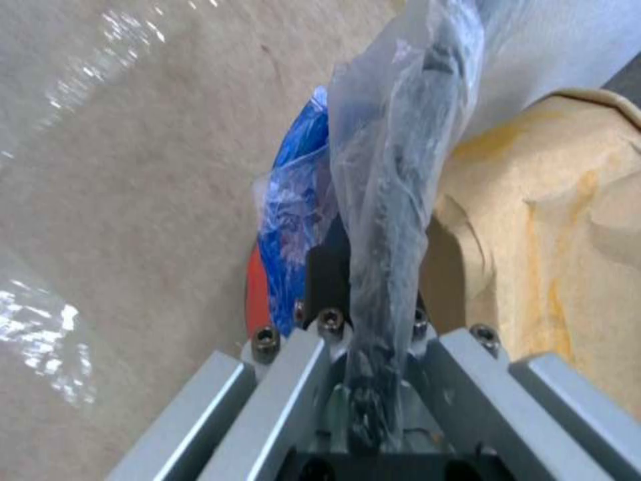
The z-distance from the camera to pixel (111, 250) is 31.1 centimeters.
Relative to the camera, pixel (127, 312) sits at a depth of 31.1 centimeters.
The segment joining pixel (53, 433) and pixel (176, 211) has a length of 17.7 centimeters.
